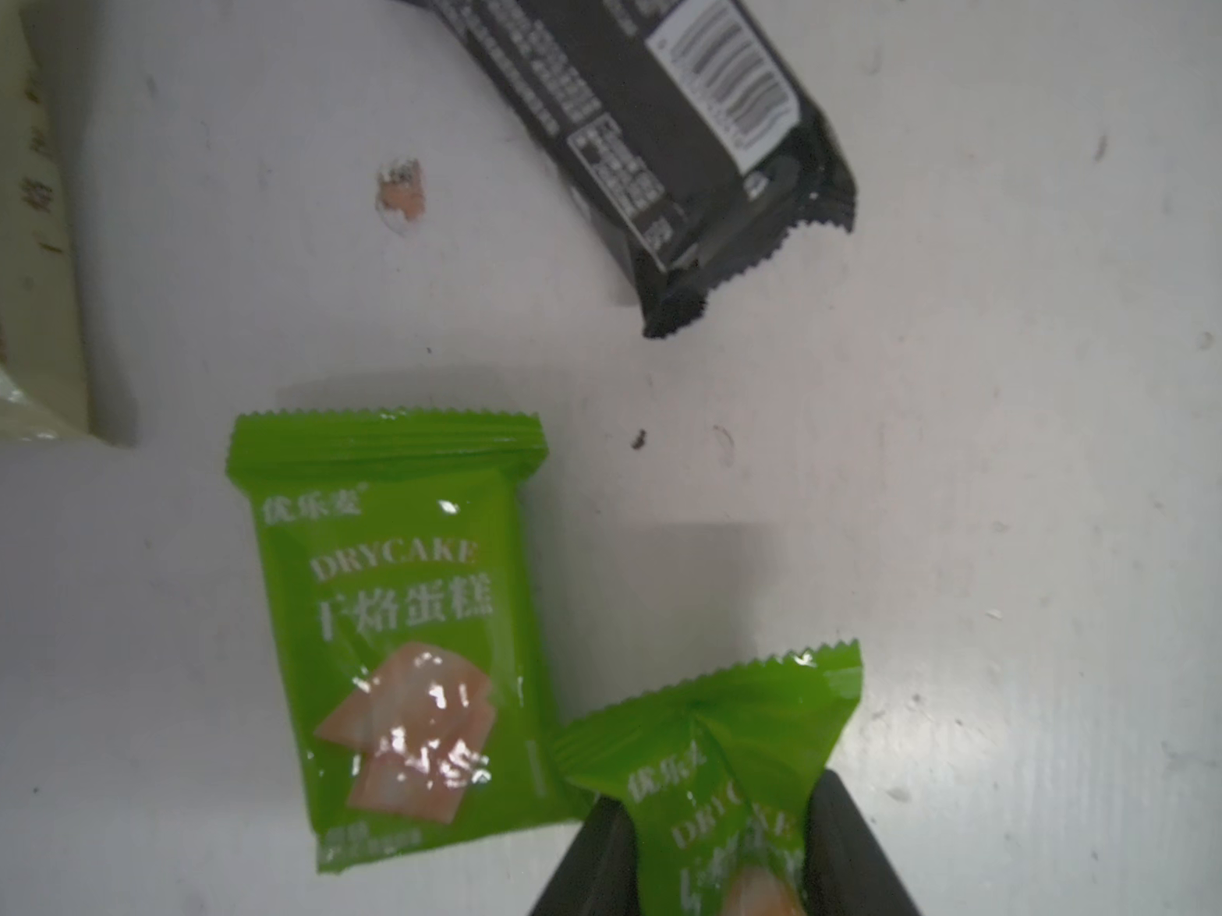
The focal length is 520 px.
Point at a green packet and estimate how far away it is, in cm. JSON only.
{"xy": [381, 494], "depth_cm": 9.4}
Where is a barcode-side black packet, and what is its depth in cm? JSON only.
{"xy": [646, 81], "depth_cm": 8.6}
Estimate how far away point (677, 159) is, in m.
0.088
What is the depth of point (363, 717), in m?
0.097
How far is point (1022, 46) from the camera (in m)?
0.106
